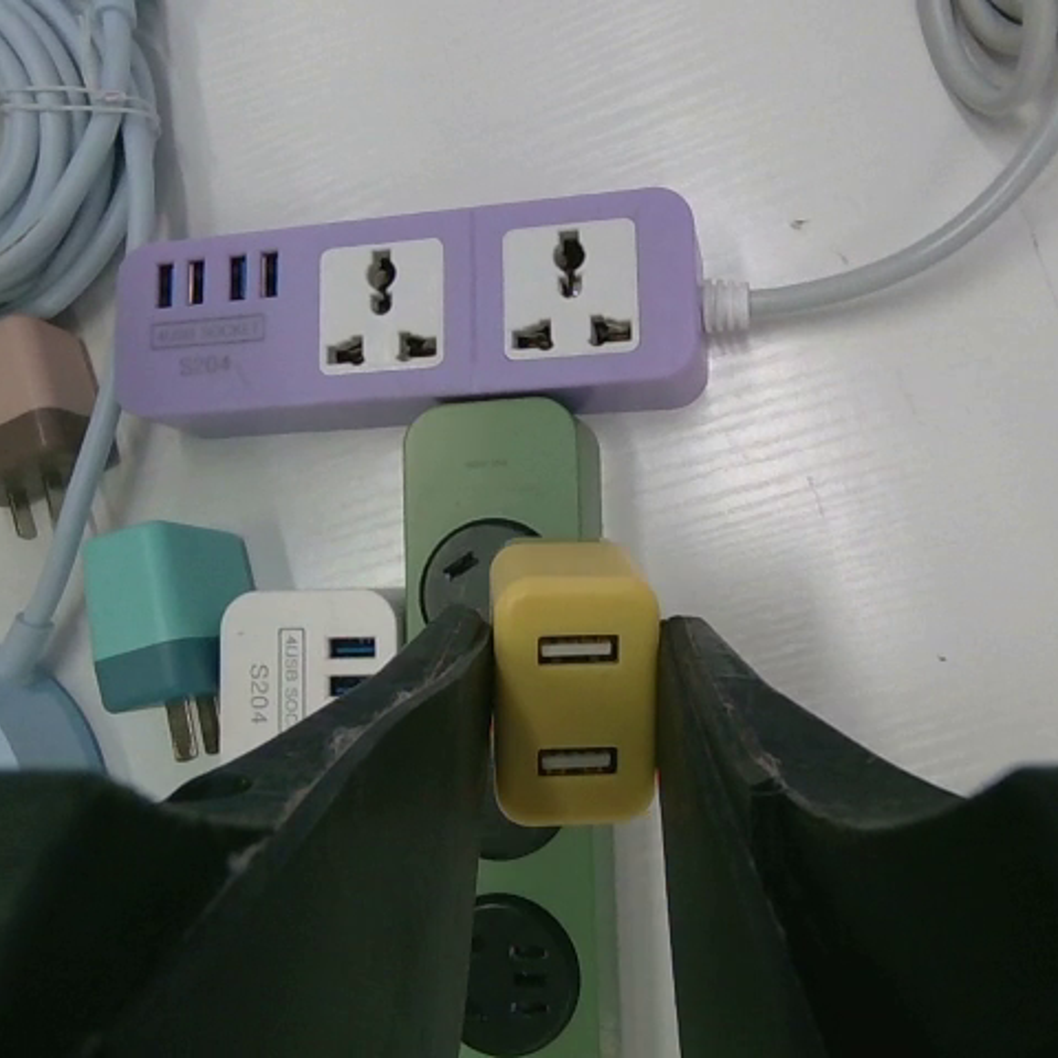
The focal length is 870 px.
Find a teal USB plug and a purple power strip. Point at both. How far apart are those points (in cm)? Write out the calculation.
Teal USB plug: pixel (162, 578), depth: about 21.5 cm
Purple power strip: pixel (347, 325), depth: about 22.1 cm
Offset across the image: about 7.9 cm
Depth offset = 22.1 - 21.5 = 0.6 cm
Total distance = sqrt(offset across the image^2 + depth offset^2) = sqrt(7.9^2 + 0.6^2) = 7.9 cm
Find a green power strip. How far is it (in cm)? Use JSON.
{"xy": [499, 472], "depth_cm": 21.2}
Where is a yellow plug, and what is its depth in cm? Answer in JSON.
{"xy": [574, 605], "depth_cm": 13.2}
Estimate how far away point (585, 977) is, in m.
0.20
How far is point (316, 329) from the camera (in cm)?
22.3
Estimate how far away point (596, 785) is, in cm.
13.3
